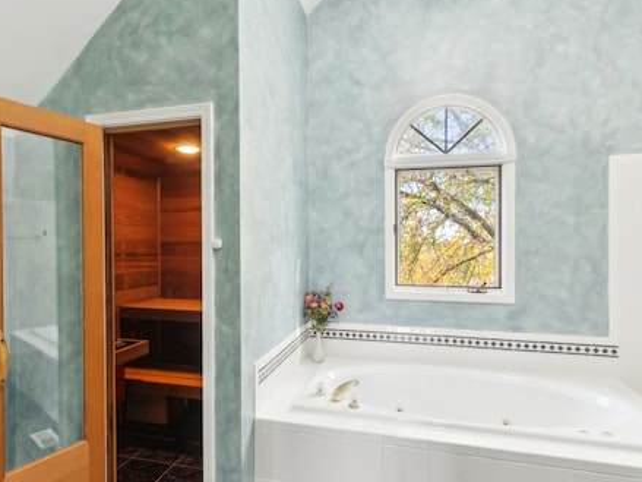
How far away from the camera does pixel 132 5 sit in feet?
6.97

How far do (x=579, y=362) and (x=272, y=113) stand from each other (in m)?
2.50

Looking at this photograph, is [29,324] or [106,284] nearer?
[29,324]

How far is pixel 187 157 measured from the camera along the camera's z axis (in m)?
3.64

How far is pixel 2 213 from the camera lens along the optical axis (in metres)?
1.63

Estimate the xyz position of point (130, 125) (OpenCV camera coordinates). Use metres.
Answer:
(-0.96, -0.58, 2.11)

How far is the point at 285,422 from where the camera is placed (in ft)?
7.00

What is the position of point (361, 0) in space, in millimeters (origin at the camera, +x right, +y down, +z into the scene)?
(278, -1726, 3214)

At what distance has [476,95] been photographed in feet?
10.1

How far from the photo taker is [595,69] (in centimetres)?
295

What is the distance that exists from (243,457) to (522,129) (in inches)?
104

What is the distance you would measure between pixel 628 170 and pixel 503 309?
113cm

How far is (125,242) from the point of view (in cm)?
336

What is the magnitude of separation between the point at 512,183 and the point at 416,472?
1.95 m

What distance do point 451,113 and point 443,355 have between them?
1.68 meters

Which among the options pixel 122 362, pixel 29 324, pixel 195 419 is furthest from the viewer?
pixel 195 419

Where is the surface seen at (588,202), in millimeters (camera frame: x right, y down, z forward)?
(1685, -236, 2933)

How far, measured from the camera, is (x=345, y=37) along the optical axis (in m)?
3.23

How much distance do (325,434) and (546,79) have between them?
8.56 feet

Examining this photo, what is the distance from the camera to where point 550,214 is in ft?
9.76

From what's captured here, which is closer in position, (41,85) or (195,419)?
(41,85)

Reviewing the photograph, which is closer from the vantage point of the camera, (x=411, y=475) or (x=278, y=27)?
(x=411, y=475)

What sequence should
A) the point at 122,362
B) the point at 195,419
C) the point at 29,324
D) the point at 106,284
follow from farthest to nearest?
the point at 195,419 → the point at 122,362 → the point at 106,284 → the point at 29,324
